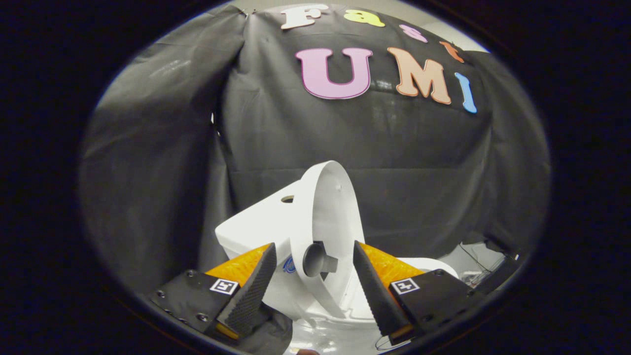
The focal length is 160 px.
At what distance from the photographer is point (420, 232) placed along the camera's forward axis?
0.72 metres

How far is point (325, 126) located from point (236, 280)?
1.985 ft

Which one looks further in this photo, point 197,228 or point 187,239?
point 197,228

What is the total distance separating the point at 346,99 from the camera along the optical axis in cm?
54.1

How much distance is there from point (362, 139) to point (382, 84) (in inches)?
11.57

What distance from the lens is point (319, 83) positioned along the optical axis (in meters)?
0.52

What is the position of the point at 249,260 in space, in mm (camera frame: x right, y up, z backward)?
(-55, -69, -106)

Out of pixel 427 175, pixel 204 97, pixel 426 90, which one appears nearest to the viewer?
pixel 204 97

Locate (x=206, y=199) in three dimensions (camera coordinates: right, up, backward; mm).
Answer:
(-409, -64, -479)

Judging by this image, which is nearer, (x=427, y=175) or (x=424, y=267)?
(x=424, y=267)

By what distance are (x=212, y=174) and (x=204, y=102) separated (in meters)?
0.33

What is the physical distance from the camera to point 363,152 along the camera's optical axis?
615 mm

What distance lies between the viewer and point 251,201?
637 mm

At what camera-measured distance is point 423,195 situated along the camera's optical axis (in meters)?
0.67

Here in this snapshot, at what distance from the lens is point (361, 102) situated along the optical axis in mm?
543

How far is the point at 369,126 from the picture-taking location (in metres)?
0.58

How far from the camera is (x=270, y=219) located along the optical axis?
245mm

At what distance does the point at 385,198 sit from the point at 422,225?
12.54 inches

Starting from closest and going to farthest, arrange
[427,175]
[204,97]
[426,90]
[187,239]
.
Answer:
[187,239] < [204,97] < [426,90] < [427,175]

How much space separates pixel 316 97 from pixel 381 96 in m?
0.26

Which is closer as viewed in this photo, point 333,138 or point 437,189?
point 333,138

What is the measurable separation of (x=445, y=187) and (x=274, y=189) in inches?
33.58

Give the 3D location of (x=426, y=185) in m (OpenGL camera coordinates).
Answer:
(0.515, -0.006, -0.660)
